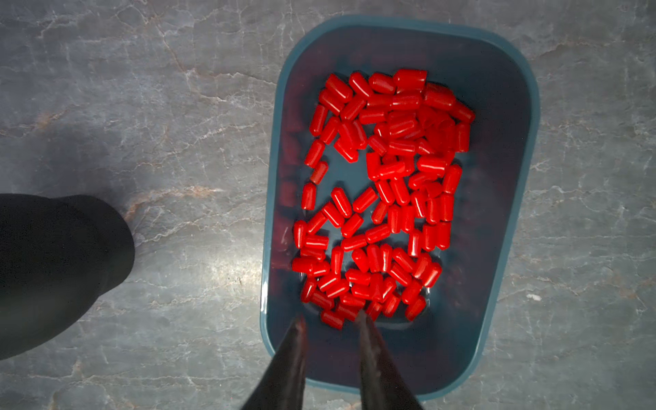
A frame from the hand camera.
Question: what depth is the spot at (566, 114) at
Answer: Roughly 19.9 centimeters from the viewpoint.

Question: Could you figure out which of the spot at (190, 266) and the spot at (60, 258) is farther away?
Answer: The spot at (190, 266) is more distant.

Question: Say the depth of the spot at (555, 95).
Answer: Depth: 19.7 centimeters.

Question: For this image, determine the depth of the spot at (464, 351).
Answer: Somewhere near 17.3 centimeters.

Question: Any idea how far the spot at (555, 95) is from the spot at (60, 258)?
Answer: I get 42.3 centimeters.

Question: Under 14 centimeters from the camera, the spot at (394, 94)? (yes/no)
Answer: No.

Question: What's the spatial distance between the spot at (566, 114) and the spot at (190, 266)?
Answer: It's about 37.8 centimeters.

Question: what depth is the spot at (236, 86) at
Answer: Around 20.9 centimeters.

